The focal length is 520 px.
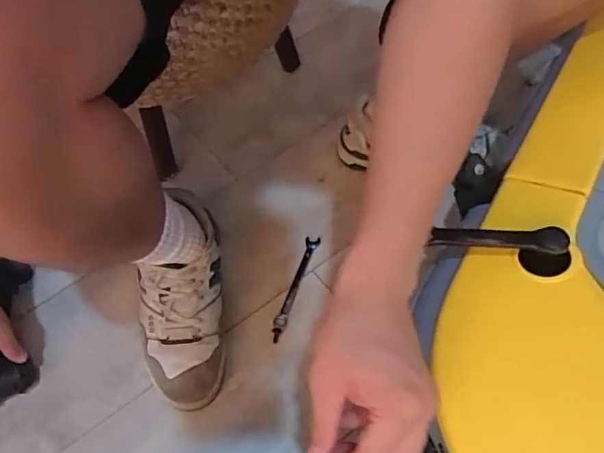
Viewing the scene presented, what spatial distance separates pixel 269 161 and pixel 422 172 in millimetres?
508

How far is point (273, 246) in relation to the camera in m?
0.774

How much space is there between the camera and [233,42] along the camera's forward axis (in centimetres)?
64.8

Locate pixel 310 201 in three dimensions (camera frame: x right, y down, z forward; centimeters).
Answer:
(1.3, -3.8, 81.5)

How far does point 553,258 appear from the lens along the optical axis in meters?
0.460

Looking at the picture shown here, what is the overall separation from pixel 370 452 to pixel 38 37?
312mm

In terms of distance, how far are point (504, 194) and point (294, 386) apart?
35.0cm

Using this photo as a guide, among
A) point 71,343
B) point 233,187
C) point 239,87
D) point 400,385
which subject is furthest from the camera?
point 239,87

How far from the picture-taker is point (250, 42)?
26.49 inches

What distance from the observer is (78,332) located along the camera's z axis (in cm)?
70.5

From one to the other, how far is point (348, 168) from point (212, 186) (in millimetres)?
216

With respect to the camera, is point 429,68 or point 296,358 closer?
point 429,68

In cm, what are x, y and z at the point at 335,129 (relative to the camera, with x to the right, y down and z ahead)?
(5.4, -16.1, 88.5)

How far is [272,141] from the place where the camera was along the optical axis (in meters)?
0.883

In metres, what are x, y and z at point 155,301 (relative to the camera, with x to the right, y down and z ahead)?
(-0.184, 0.094, 0.646)

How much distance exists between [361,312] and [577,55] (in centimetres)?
43.7

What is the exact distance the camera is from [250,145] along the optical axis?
2.879 feet

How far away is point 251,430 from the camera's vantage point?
0.641 metres

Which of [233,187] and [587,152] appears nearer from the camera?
[587,152]

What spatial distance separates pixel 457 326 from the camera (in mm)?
445

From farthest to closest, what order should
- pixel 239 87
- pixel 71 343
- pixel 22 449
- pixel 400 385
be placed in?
pixel 239 87 > pixel 71 343 > pixel 22 449 > pixel 400 385

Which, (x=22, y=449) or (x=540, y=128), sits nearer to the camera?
(x=540, y=128)

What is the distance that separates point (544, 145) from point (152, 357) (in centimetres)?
50.1
